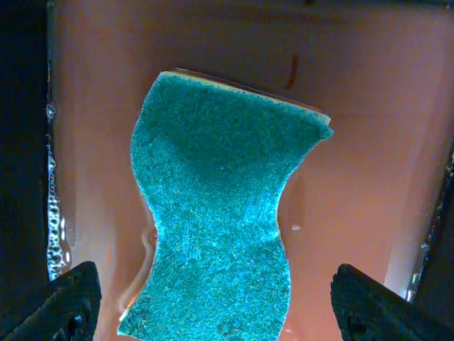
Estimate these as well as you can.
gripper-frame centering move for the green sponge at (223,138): Right by 0.4 cm and up by 3.2 cm.
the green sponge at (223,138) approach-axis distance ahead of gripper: 3.8 cm.
